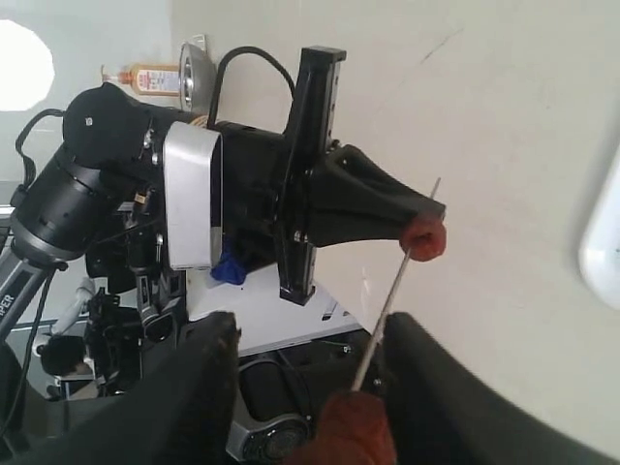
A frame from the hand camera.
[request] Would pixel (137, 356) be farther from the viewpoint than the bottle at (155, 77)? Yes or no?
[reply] Yes
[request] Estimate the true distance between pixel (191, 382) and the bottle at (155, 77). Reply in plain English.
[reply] A string stretched from pixel (191, 382) to the bottle at (155, 77) would measure 150.1 centimeters.
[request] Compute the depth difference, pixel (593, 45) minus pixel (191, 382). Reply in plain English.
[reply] The front-to-back separation from pixel (191, 382) back to pixel (593, 45) is 25.2 centimeters.
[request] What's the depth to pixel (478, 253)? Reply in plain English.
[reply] The estimated depth of pixel (478, 253) from the camera is 44.2 centimeters.
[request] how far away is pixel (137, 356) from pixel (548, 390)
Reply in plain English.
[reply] distance from pixel (548, 390) to pixel (137, 356) is roughly 173.0 centimeters
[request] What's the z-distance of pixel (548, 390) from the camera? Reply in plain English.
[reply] The camera's distance to pixel (548, 390) comes out to 38.1 centimeters.
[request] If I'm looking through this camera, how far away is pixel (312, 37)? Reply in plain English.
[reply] The camera is separated from pixel (312, 37) by 74.4 centimeters.
